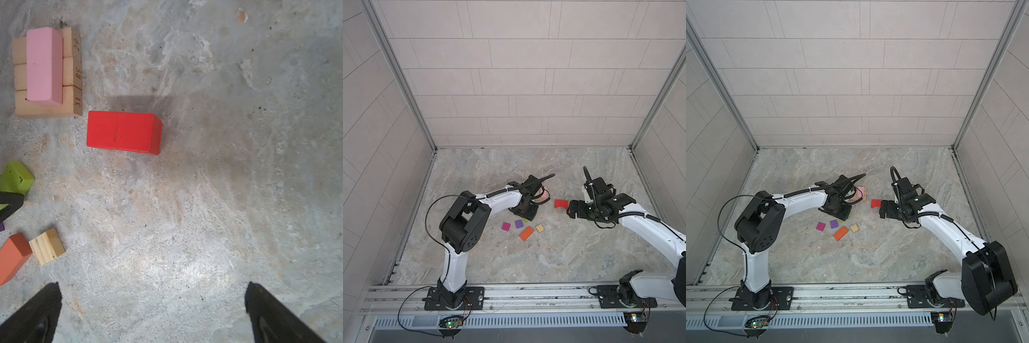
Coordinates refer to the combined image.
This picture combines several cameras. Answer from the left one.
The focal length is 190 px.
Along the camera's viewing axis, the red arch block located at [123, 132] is 16.2 centimeters out.
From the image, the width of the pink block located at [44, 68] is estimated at 3.3 centimeters.
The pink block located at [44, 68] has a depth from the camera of 18.0 centimeters.
